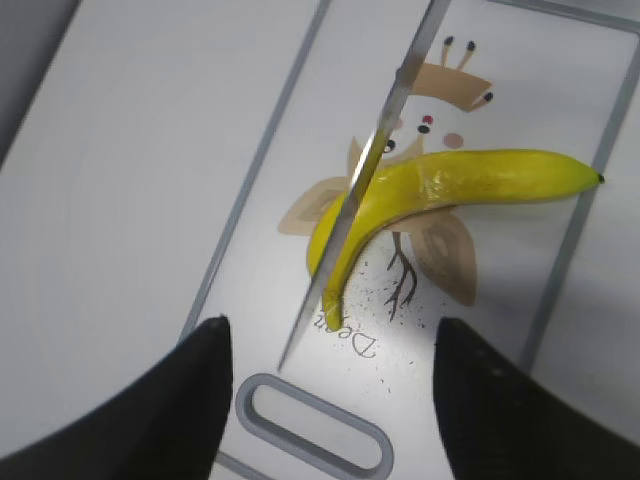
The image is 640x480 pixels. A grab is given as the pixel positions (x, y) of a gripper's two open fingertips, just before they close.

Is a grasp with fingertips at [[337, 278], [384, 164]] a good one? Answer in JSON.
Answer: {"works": false, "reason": "finger_hits_object"}

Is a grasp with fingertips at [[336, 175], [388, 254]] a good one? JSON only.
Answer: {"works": true}

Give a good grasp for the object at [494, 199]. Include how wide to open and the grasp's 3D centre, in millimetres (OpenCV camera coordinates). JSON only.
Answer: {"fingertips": [[393, 152], [441, 229]], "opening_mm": 60, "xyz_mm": [61, -23, 320]}

